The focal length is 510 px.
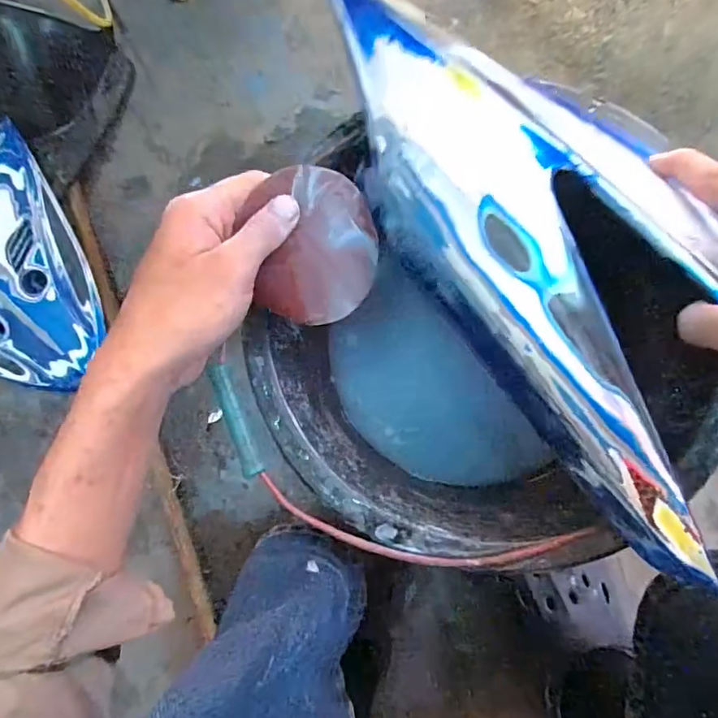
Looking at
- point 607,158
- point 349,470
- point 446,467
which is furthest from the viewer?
point 446,467

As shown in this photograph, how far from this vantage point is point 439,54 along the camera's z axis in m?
0.293

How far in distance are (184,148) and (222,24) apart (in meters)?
0.198

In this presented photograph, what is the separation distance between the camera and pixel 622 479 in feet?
0.868

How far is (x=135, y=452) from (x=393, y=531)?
158 mm

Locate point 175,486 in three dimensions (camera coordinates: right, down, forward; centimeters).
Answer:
(-21.6, 14.9, 59.3)

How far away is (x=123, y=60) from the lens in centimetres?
68.2

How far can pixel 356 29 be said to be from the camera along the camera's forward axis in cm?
31.4

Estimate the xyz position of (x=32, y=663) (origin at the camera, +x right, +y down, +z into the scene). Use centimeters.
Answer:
(-15.7, 14.6, 24.3)

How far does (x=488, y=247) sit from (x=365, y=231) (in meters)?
0.082

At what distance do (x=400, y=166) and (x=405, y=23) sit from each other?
3.46 inches

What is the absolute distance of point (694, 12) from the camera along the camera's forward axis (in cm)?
61.2

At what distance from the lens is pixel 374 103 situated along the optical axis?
0.308 m

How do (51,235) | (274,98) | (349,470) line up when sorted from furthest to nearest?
(274,98) → (51,235) → (349,470)

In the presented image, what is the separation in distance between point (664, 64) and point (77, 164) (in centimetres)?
74.2

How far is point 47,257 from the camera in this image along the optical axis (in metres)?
0.590

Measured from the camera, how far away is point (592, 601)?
46.9 cm

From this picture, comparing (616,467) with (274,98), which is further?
(274,98)

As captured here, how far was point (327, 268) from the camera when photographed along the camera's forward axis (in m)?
0.319

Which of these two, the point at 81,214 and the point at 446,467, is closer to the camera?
the point at 446,467

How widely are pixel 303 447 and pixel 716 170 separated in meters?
0.275

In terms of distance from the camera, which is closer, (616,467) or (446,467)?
(616,467)

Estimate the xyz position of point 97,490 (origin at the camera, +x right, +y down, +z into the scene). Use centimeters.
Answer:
(-13.3, 6.7, 25.7)
